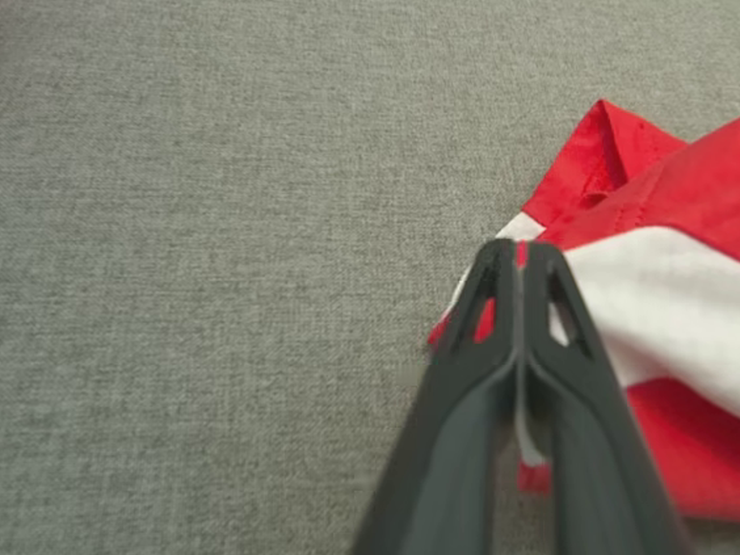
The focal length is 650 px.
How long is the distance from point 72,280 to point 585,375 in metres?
0.123

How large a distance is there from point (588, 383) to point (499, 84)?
15.5 cm

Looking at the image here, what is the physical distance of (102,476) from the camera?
135mm

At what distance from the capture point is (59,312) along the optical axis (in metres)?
0.154

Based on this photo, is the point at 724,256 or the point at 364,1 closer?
the point at 724,256

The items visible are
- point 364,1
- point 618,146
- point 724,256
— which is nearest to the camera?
point 724,256

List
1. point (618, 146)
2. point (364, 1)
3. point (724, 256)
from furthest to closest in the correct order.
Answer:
1. point (364, 1)
2. point (618, 146)
3. point (724, 256)

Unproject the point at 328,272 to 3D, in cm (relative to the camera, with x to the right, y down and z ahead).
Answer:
(-1.0, -0.1, 16.3)

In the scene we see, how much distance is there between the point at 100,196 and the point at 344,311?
0.069 metres

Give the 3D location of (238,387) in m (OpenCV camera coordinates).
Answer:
(-0.027, 0.023, 0.145)

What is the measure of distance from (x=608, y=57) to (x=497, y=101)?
0.058m

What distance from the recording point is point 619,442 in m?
0.069

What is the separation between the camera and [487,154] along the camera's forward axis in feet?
0.622

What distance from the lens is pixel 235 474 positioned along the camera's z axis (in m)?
0.136

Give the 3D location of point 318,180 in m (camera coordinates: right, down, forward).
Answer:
(-0.014, -0.027, 0.179)

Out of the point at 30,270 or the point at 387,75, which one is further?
the point at 387,75

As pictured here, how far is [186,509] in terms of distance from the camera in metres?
0.132

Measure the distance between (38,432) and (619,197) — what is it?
137 millimetres

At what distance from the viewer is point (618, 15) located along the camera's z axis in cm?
24.8

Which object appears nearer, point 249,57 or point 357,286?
point 357,286

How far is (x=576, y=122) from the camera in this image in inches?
7.89

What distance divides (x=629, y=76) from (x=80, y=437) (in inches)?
7.88

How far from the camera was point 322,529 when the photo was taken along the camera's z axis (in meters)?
0.131
